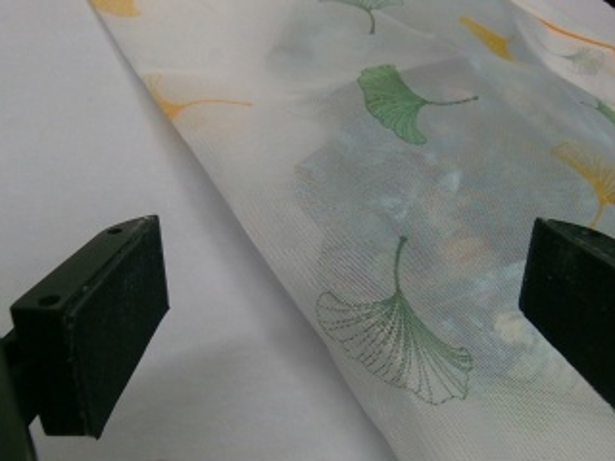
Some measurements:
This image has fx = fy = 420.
How far is the spot at pixel (x=571, y=143) from where the picture was taken? Reply in plain English.

Close to 23.4 centimeters.

Which of these is closer to the viewer: the spot at pixel (x=429, y=22) or the spot at pixel (x=191, y=89)? Reply in plain English.

The spot at pixel (x=191, y=89) is nearer the lens.

So how far away from us is the spot at pixel (x=512, y=114) in this picture? Reply in plain English.

The camera is 22.5 centimeters from the spot at pixel (x=512, y=114).

The spot at pixel (x=604, y=164) is how far from the camera? Reply in plain English.

23.7 centimeters or so.

Quick one: the spot at pixel (x=145, y=442) or the spot at pixel (x=600, y=95), which is farther out from the camera? Reply in plain English.

The spot at pixel (x=600, y=95) sits farther back.

